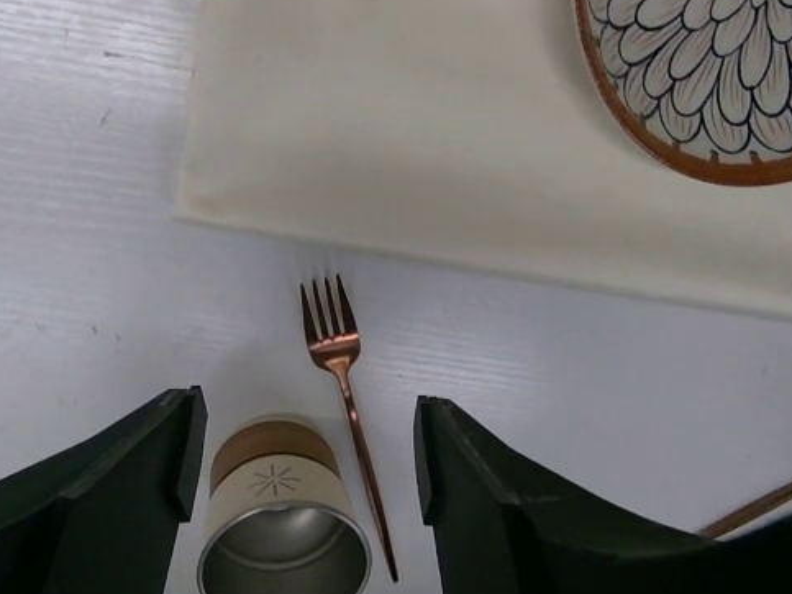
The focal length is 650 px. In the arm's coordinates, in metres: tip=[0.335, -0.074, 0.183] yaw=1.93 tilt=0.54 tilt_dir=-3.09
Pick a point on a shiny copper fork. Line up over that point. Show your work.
Shiny copper fork: pixel (336, 342)
Where the gripper would land: (258, 241)
Error right in the picture: about 0.038 m
Error up in the picture: about -0.053 m
Picture right, in the arm's axes = (cos(yaw), sin(yaw)) = (cos(1.93), sin(1.93)) = (-0.352, 0.936)
Picture up, in the arm's axes = (-sin(yaw), cos(yaw)) = (-0.936, -0.352)
Move = error right * picture right + error up * picture up = 0.038 * (-0.352, 0.936) + (-0.053) * (-0.936, -0.352) = (0.036, 0.054) m
New position = tip + move = (0.335, -0.074) + (0.036, 0.054) = (0.371, -0.020) m
Distance to move = sqrt(0.036^2 + 0.054^2) = 0.065 m
Already lined up (within 0.02 m)? 0.065 >= 0.02, so no
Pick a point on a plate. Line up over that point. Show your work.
Plate: pixel (719, 38)
Where the gripper would land: (258, 241)
Error right in the picture: about 0.212 m
Error up in the picture: about 0.090 m
Picture right, in the arm's axes = (cos(yaw), sin(yaw)) = (cos(1.93), sin(1.93)) = (-0.352, 0.936)
Picture up, in the arm's axes = (-sin(yaw), cos(yaw)) = (-0.936, -0.352)
Move = error right * picture right + error up * picture up = 0.212 * (-0.352, 0.936) + 0.090 * (-0.936, -0.352) = (-0.159, 0.167) m
New position = tip + move = (0.335, -0.074) + (-0.159, 0.167) = (0.176, 0.093) m
Distance to move = sqrt((-0.159)^2 + 0.167^2) = 0.231 m
Already lined up (within 0.02 m)? 0.231 >= 0.02, so no
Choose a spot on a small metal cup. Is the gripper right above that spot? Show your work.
Small metal cup: pixel (286, 558)
Where the gripper would land: (258, 241)
Error right in the picture: about 0.007 m
Error up in the picture: about -0.162 m
Picture right, in the arm's axes = (cos(yaw), sin(yaw)) = (cos(1.93), sin(1.93)) = (-0.352, 0.936)
Picture up, in the arm's axes = (-sin(yaw), cos(yaw)) = (-0.936, -0.352)
Move = error right * picture right + error up * picture up = 0.007 * (-0.352, 0.936) + (-0.162) * (-0.936, -0.352) = (0.149, 0.064) m
New position = tip + move = (0.335, -0.074) + (0.149, 0.064) = (0.484, -0.010) m
Distance to move = sqrt(0.149^2 + 0.064^2) = 0.162 m
Lined up (within 0.02 m)? 0.162 >= 0.02, so no
